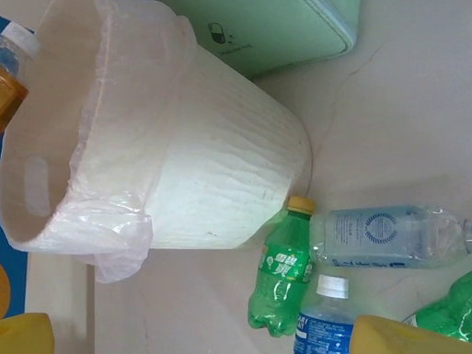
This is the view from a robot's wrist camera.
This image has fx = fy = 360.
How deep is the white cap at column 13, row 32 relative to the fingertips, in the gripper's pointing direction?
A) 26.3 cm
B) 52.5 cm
A
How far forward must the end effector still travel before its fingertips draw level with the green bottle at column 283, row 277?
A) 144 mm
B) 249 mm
B
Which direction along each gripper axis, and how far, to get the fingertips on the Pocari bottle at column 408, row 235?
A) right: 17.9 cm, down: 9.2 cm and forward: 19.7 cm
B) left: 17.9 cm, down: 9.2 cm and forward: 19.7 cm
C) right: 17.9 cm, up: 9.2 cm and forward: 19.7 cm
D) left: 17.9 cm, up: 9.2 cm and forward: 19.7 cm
A
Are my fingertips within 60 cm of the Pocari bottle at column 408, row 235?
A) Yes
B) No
A
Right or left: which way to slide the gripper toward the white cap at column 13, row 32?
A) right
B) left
B
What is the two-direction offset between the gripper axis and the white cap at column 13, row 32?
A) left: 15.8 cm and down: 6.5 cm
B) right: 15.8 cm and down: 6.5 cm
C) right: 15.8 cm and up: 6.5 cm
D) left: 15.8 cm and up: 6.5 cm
D
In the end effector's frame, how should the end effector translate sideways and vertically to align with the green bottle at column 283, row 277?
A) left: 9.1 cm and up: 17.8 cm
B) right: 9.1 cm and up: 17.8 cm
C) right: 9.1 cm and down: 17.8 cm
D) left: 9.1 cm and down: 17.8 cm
C
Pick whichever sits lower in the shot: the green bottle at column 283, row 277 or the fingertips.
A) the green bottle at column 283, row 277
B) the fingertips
B
